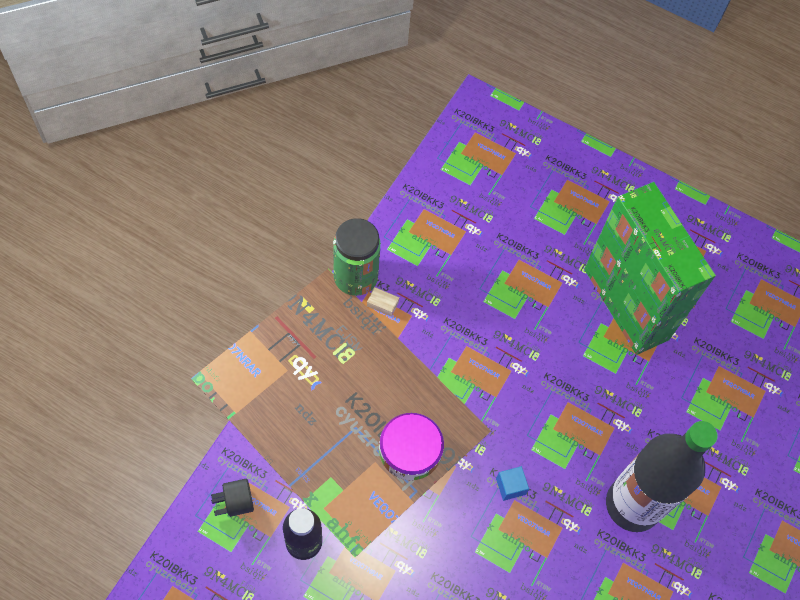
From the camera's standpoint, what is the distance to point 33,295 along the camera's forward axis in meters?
2.249

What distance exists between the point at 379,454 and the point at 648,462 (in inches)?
14.43

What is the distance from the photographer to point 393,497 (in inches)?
56.14

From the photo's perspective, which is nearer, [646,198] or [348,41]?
[646,198]

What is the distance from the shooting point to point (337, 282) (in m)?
1.531

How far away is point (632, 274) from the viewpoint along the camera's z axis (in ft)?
4.733

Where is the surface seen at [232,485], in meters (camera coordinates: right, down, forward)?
(-0.214, 0.237, 1.381)

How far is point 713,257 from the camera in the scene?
63.21 inches

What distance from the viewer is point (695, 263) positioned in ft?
4.459

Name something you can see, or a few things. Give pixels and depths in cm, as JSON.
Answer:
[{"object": "can", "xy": [411, 446], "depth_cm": 142.0}, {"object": "box", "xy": [647, 268], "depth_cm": 139.5}]

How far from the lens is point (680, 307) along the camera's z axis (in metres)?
1.411

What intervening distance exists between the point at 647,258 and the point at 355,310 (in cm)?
41.5

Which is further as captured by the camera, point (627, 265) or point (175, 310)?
point (175, 310)

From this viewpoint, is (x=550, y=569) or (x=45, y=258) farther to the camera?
(x=45, y=258)

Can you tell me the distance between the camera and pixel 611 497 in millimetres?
1410

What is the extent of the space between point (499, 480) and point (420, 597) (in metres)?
0.182

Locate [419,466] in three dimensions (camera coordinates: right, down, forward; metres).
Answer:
(0.025, 0.217, 1.409)

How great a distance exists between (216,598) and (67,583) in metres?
0.770
